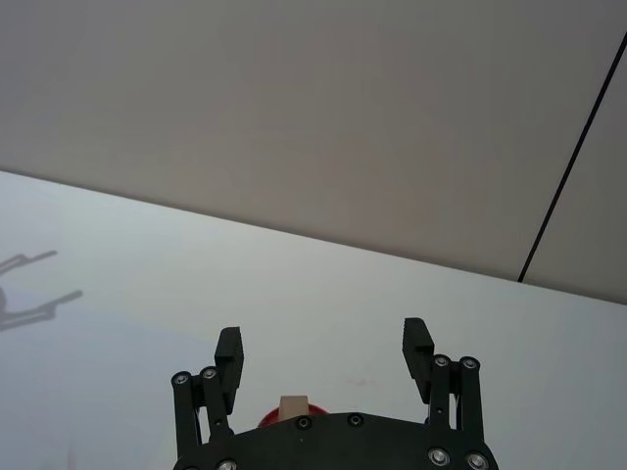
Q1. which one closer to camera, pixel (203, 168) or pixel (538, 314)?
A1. Pixel (538, 314)

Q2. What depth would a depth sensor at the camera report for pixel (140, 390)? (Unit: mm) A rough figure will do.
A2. 296 mm

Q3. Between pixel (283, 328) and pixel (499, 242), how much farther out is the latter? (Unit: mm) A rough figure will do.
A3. 60 mm

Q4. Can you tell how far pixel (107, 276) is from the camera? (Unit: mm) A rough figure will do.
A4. 406 mm

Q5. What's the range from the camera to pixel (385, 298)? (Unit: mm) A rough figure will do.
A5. 400 mm

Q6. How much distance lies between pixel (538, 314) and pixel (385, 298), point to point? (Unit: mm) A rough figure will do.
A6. 155 mm

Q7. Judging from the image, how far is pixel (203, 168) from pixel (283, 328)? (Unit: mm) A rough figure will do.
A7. 243 mm

